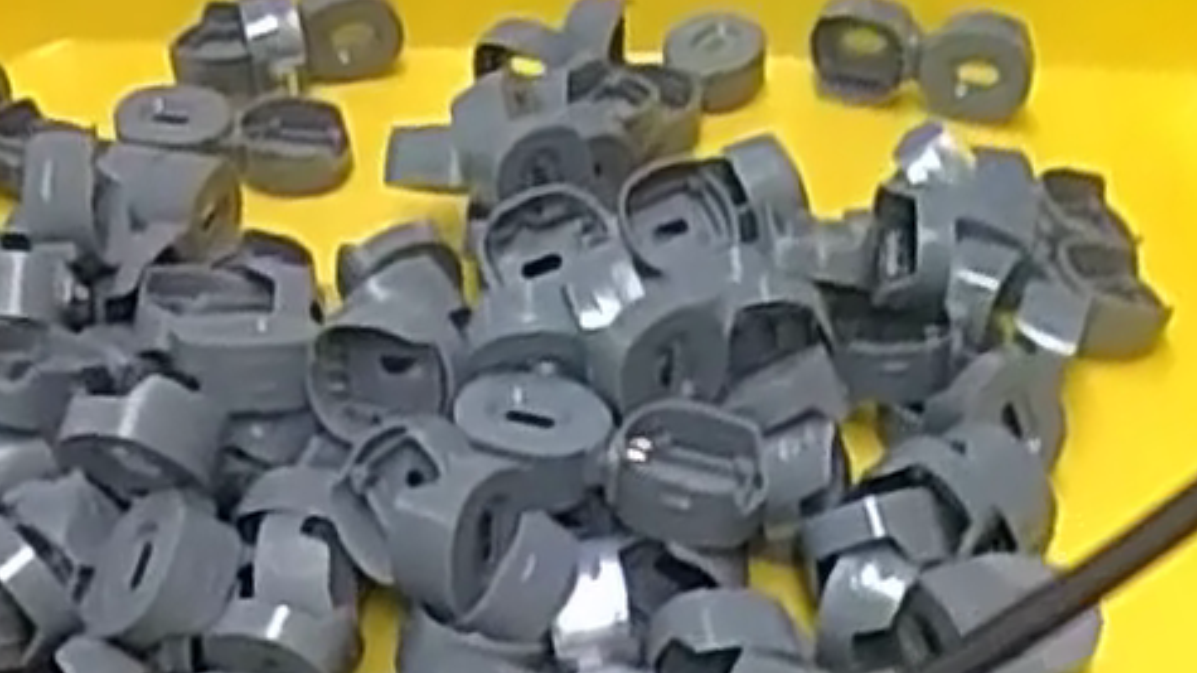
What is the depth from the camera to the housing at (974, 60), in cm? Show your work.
Opposite edges: (912, 67), (1035, 67)
Real size across the view ≈ 3.1 cm
Size in pixels = 1035 - 912 = 123 px
Focal length ≈ 1850 px
Distance = focal length × real size / size in pixels = 1850 × 3.1 / 123 = 46.6 cm
